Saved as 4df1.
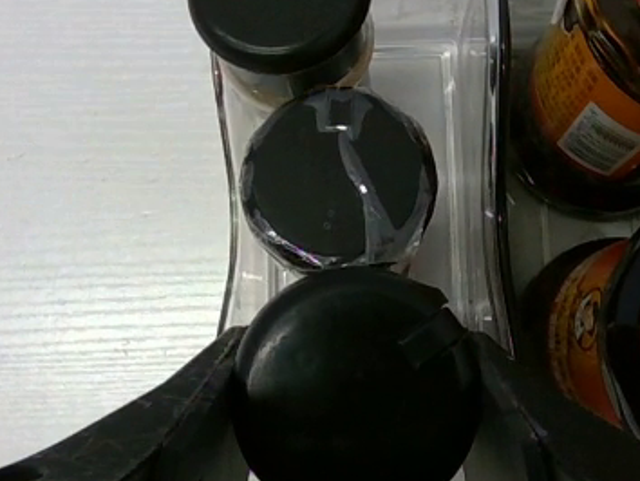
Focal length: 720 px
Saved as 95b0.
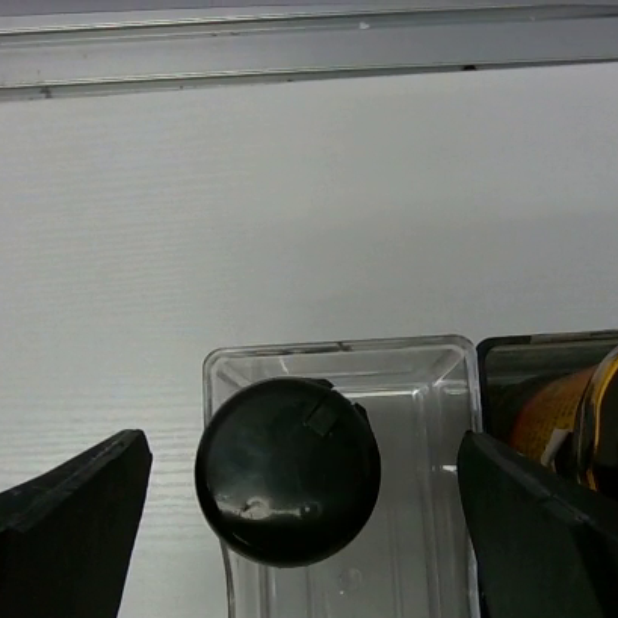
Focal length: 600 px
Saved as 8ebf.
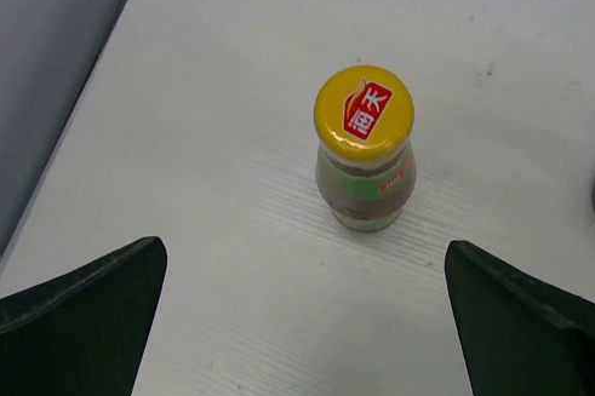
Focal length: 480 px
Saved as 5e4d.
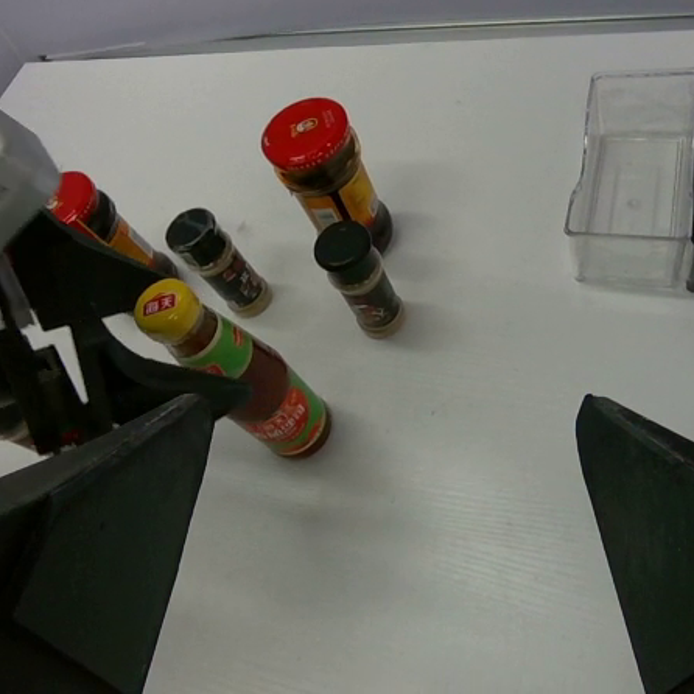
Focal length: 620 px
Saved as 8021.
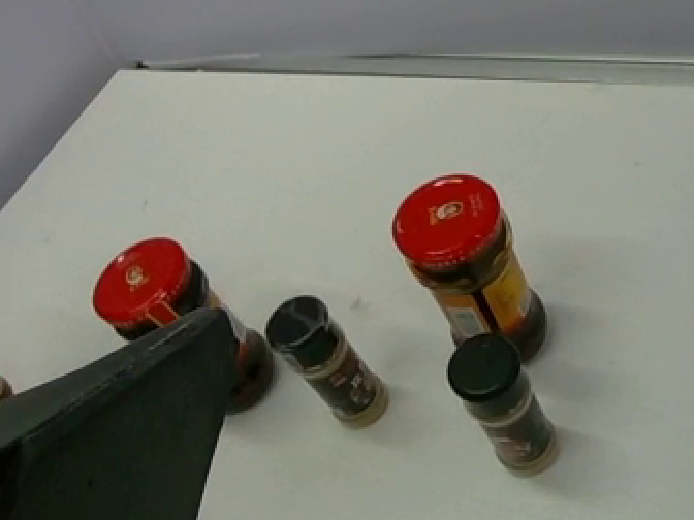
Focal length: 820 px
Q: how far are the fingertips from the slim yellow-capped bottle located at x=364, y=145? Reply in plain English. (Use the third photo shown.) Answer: Measured at the fingertips, my distance to the slim yellow-capped bottle located at x=364, y=145 is 37 millimetres.
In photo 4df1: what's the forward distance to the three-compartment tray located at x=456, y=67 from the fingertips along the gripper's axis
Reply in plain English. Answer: Depth-wise, along the approach, the three-compartment tray located at x=456, y=67 lies in front of the fingers by 136 millimetres.
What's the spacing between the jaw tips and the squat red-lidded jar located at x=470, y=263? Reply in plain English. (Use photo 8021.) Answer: The distance separating the squat red-lidded jar located at x=470, y=263 from the fingertips is 312 millimetres.
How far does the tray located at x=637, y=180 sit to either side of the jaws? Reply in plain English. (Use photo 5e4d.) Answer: The lateral offset of the tray located at x=637, y=180 from the gripper fingertips is 199 millimetres right.
